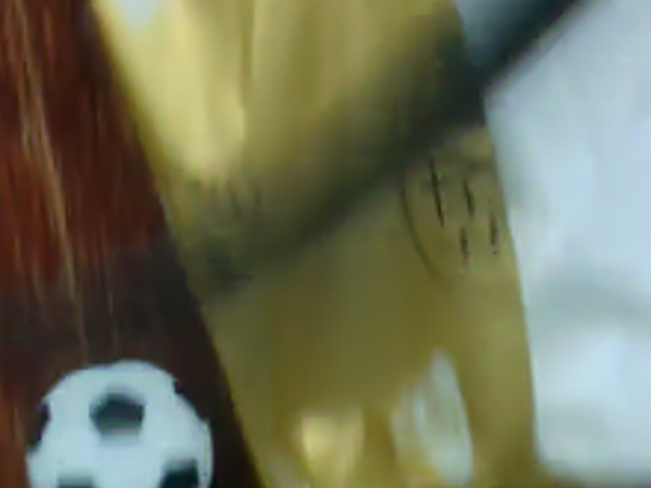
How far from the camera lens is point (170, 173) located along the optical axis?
24.0 centimetres

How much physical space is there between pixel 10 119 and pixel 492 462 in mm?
113

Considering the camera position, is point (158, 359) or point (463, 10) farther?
point (158, 359)

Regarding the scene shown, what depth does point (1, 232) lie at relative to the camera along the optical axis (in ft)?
0.859

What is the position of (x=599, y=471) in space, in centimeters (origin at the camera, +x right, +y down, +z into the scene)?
(4.6, 3.9, 23.7)

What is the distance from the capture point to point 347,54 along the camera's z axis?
0.765ft

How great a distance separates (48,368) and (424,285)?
0.081 meters

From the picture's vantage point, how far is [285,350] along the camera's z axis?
24.5 centimetres

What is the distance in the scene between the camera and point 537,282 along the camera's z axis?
9.21 inches

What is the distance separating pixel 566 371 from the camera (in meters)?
0.236

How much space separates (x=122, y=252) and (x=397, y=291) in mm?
61

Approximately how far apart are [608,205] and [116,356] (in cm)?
10.0

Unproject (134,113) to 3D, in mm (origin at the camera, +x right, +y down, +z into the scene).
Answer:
(-35, -24, 241)

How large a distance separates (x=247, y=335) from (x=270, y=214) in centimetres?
2.3

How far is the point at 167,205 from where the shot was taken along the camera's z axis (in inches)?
9.66

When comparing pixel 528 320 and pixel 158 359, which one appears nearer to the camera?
pixel 528 320

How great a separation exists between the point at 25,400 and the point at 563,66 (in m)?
0.123

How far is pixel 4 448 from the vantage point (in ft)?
0.872

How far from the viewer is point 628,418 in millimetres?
242

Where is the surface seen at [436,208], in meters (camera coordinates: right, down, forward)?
(0.019, -0.006, 0.233)

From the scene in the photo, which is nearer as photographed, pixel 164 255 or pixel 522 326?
pixel 522 326
